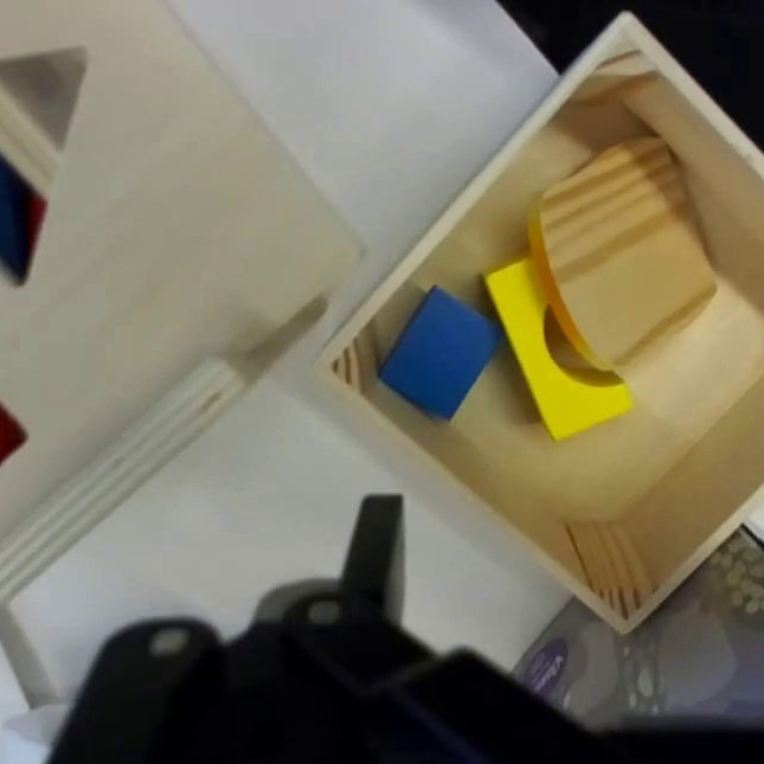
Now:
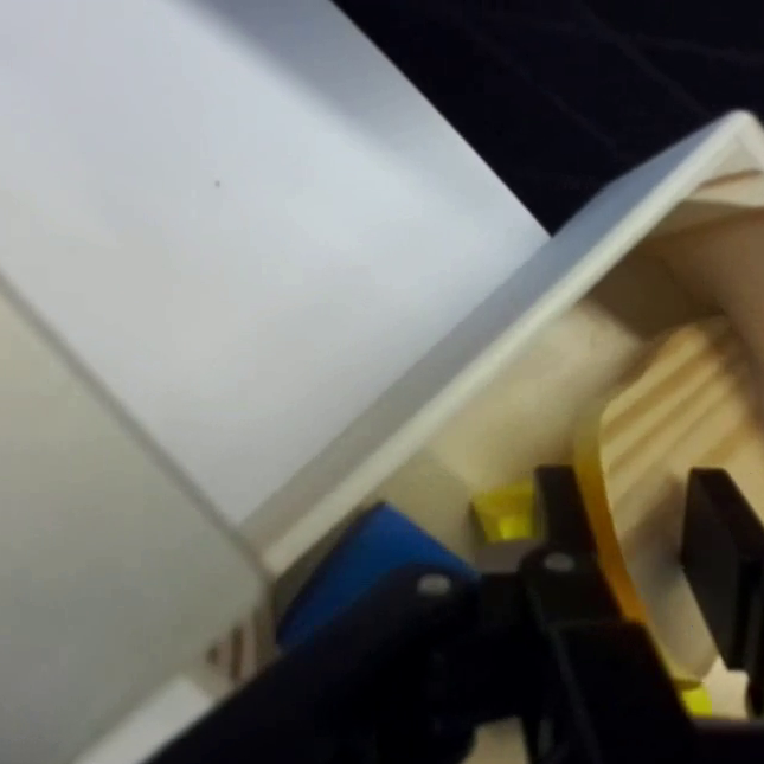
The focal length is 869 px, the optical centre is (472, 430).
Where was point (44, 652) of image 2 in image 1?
[278, 268]
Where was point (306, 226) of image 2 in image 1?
[401, 86]
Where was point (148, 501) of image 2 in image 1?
[313, 214]
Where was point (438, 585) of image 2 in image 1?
on the gripper
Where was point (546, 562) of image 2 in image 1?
on the gripper
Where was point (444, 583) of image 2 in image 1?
on the gripper
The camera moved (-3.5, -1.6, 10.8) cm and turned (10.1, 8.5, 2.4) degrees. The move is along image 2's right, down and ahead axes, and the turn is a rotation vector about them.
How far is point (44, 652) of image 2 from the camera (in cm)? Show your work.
Match in image 1: (278, 268)
Lens distortion: small
Corrected for the turn = (278, 268) rotated by (-10.1, -8.5, -2.4) degrees = (138, 431)
Disparity in y = 431 - 652 = -221 px
Pixels from centre = 431 - 430 = 1 px
Depth = (focal length * move down - pixels from centre * move ahead) / disparity = (869 * (-1.6) - 1 * 10.8) / (-221) = (-1390.4 - 10.8) / (-221) = -1401.2 / (-221) = 6.3 cm
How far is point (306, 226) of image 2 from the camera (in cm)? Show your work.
Match in image 1: (401, 86)
Lens distortion: small
Corrected for the turn = (401, 86) rotated by (-10.1, -8.5, -2.4) degrees = (265, 253)
Disparity in x = 265 - 306 = -41 px
Pixels from centre = 265 - 472 = -207 px
Depth = (focal length * move right - pixels from centre * move ahead) / disparity = (869 * (-3.5) - (-207) * 10.8) / (-41) = (-3041.5 - (-2235.6)) / (-41) = -805.9 / (-41) = 19.7 cm
